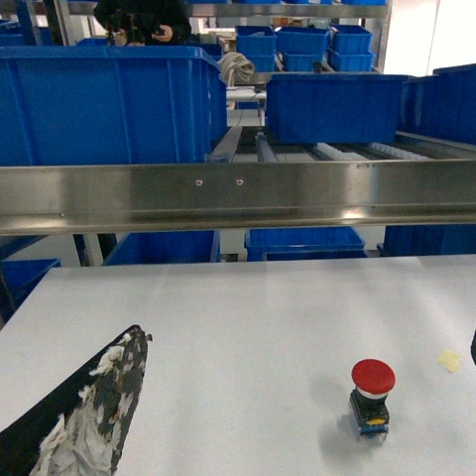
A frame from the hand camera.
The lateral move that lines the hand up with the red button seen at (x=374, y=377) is 7.5 cm right.
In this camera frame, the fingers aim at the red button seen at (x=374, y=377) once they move down.
